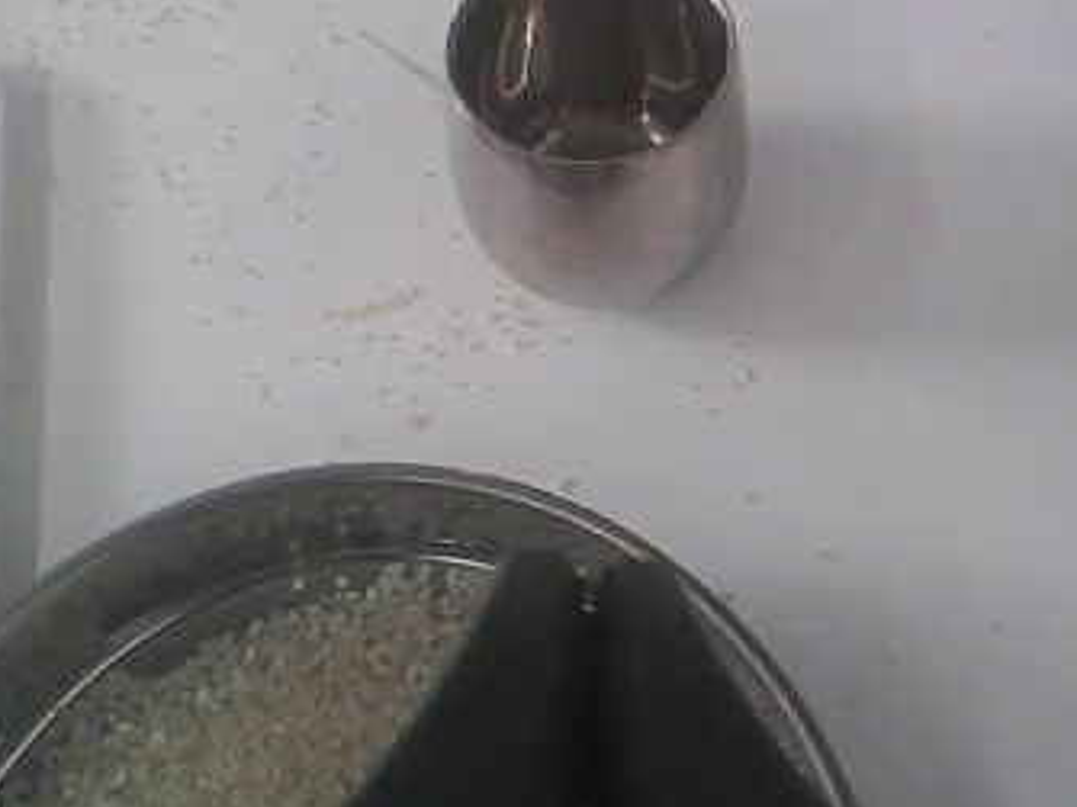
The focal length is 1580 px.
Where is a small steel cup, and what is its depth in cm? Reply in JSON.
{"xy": [593, 49], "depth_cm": 40.5}
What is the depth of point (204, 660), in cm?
36.9
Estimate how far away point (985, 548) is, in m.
0.38
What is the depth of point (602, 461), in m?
0.40
